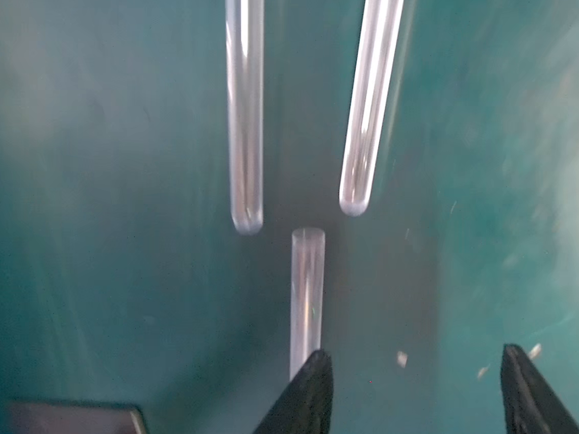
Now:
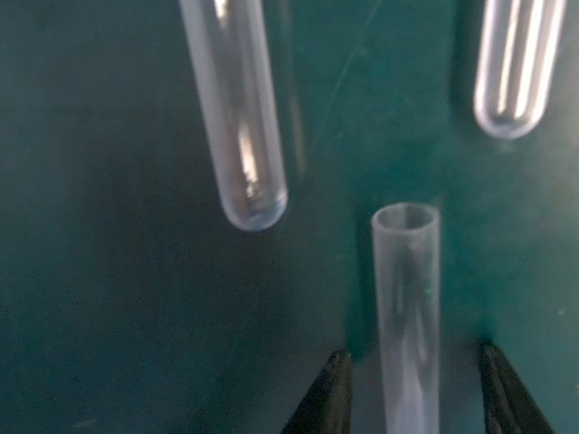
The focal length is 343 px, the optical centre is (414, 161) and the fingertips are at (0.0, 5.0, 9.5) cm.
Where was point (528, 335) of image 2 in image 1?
[368, 318]
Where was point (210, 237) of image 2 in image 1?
[229, 235]
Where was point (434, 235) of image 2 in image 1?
[321, 245]
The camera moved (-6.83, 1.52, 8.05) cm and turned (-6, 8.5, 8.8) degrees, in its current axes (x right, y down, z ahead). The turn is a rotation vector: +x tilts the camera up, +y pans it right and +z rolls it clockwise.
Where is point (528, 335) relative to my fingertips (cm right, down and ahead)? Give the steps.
Match in image 1: (368, 318)
Lens distortion: small
Without the rotation = (368, 318) rotated by (6, -8.5, -8.8) degrees = (340, 289)
Parallax in x = 340 − 528 = -188 px
Pixels from centre = 340 − 414 = -74 px
Depth = (focal length × move right − pixels from centre × move ahead) ÷ parallax = (343 × (-6.83) − (-74) × 8.05) ÷ (-188) = (-2342.69 − (-595.7)) ÷ (-188) = -1746.99 ÷ (-188) = 9.3 cm
Right of the camera ≈ 3.1 cm
Down from the camera ≈ 4.4 cm
Offset = (right, down, depth) − fingertips = (3.1, 4.4, 9.3) − (0.0, 5.0, 9.5) = (3.1, -0.6, -0.2) cm
Between the fingers? maybe
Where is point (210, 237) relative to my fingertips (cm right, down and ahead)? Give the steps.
Match in image 1: (229, 235)
Lens distortion: small, but non-square pixels can throw off triangulation
Estimated depth ≈ 9.0 cm
Right of the camera = (x − centre x) × depth ÷ focal length = (210 − 414) × 9.0 ÷ 343 = -5.4 cm
Down from the camera = (y − centre y) × depth ÷ focal length = (237 − 161) × 9.0 ÷ 343 = 2.0 cm
Offset = (right, down, depth) − fingertips = (-5.4, 2.0, 9.0) − (0.0, 5.0, 9.5) = (-5.4, -3.0, -0.5) cm
Between the fingers? no
